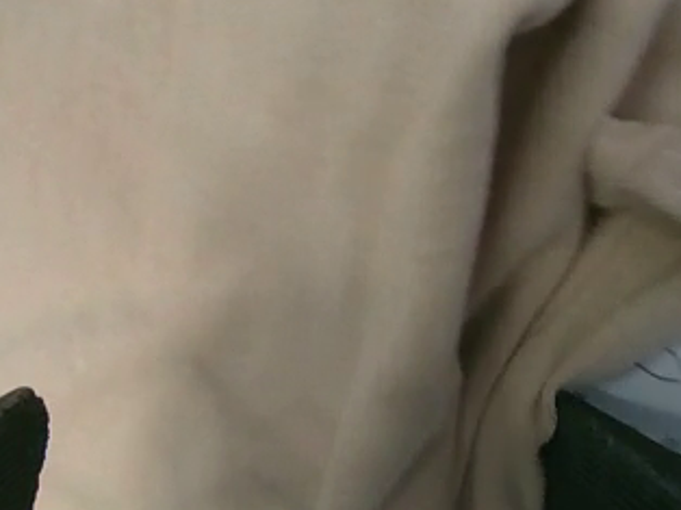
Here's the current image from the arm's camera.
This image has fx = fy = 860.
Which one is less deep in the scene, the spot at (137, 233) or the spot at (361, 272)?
The spot at (361, 272) is nearer the lens.
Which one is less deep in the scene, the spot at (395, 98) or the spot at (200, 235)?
The spot at (395, 98) is nearer the lens.
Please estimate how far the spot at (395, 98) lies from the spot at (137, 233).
The distance is about 8.0 centimetres.
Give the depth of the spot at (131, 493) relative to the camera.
18.3 centimetres, roughly.
